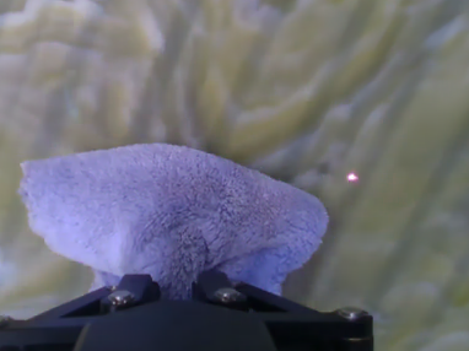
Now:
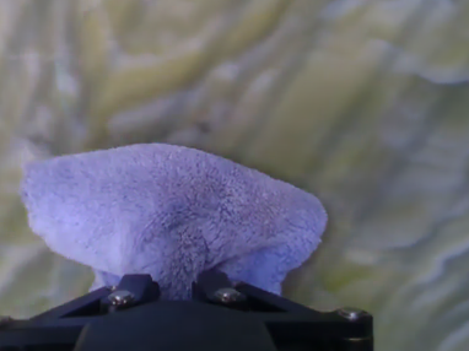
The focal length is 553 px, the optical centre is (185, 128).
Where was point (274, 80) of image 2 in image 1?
[386, 113]
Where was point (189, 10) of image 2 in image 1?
[299, 60]
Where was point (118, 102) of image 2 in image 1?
[240, 155]
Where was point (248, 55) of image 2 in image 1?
[359, 94]
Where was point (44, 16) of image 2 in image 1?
[166, 87]
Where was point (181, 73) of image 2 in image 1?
[296, 119]
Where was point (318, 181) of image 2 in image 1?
[437, 202]
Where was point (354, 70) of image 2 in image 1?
[461, 93]
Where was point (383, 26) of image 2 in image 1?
out of view
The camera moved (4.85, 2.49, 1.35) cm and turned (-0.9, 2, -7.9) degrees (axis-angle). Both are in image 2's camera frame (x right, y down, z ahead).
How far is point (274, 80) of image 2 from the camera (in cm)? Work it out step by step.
In image 1: (386, 113)
Lens distortion: small
Corrected for the turn = (386, 113) rotated by (0.9, -2, 7.9) degrees = (365, 131)
Parallax in x = 365 - 274 = 91 px
Pixels from centre = 365 - 185 = 180 px
Depth = (focal length * move right - pixels from centre * move ahead) / parallax = (553 * 4.85 - 180 * 1.35) / 91 = (2682.05 - 243) / 91 = 2439.05 / 91 = 26.8 cm
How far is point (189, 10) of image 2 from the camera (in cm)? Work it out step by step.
In image 1: (299, 60)
Lens distortion: small
Corrected for the turn = (299, 60) rotated by (0.9, -2, 7.9) degrees = (288, 67)
Parallax in x = 288 - 189 = 99 px
Pixels from centre = 288 - 185 = 103 px
Depth = (focal length * move right - pixels from centre * move ahead) / parallax = (553 * 4.85 - 103 * 1.35) / 99 = (2682.05 - 139.05) / 99 = 2543 / 99 = 25.7 cm
